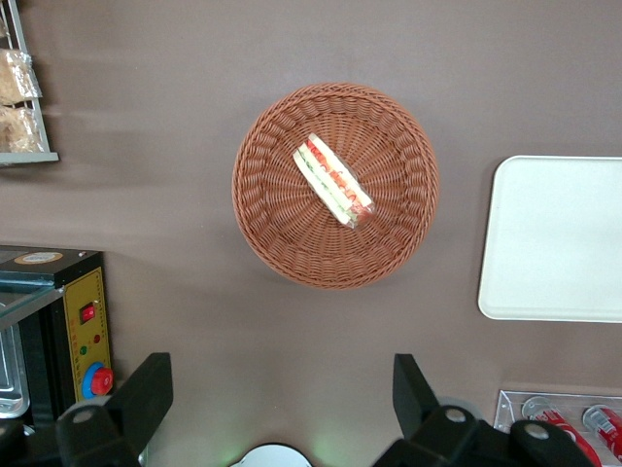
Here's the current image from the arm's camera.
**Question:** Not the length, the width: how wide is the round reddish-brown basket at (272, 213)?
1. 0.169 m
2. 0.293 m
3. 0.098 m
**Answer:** 2. 0.293 m

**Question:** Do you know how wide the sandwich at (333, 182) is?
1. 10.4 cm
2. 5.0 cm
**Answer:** 2. 5.0 cm

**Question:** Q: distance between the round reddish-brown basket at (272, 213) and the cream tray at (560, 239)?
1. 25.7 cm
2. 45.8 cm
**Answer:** 2. 45.8 cm

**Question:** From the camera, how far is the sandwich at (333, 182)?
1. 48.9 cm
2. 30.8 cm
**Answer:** 1. 48.9 cm

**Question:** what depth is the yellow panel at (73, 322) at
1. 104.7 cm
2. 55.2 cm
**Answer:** 2. 55.2 cm

